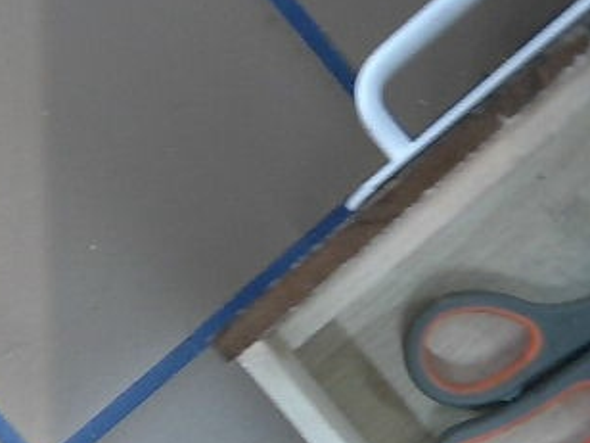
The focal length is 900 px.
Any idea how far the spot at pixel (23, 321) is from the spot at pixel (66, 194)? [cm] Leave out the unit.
6.4

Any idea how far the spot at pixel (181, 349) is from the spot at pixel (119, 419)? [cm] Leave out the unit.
4.5

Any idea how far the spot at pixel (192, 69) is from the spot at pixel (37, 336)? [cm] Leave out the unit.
14.7

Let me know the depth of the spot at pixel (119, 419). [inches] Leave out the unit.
17.1

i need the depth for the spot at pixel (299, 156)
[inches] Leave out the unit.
16.9

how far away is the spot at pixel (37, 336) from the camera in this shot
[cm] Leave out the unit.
43.3

